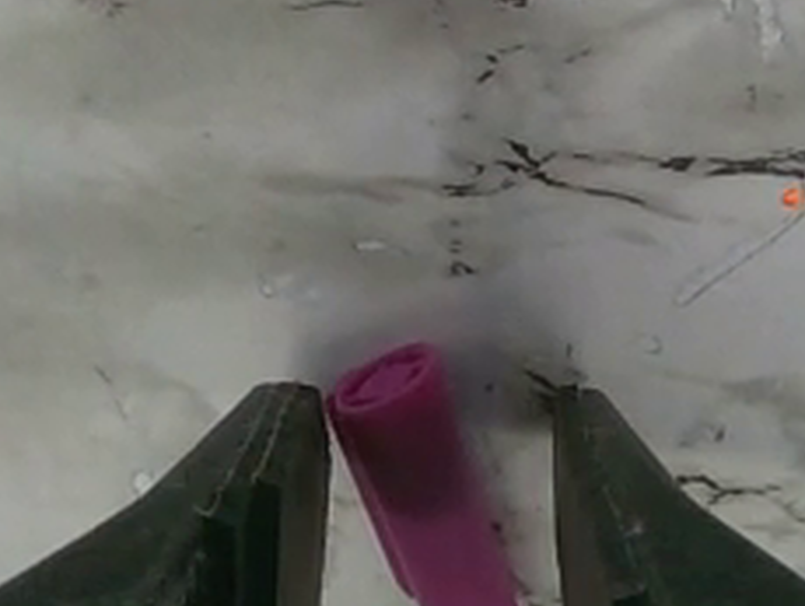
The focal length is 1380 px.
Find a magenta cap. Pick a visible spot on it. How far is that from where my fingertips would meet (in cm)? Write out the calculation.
Where the fingertips would meet: pixel (432, 421), depth ≈ 14.9 cm
Magenta cap: pixel (393, 422), depth ≈ 14.6 cm
Forward = object depth - fingertip depth = 14.6 - 14.9 = -0.3 cm
Right of the fingertips ≈ -0.4 cm
Down from the fingertips ≈ 0.0 cm
Distance = sqrt(forward^2 + right^2 + down^2) = sqrt((-0.3)^2 + (-0.4)^2 + 0.0^2) = 0.5 cm
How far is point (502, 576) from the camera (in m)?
0.160
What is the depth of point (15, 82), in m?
0.140
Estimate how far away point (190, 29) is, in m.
0.135
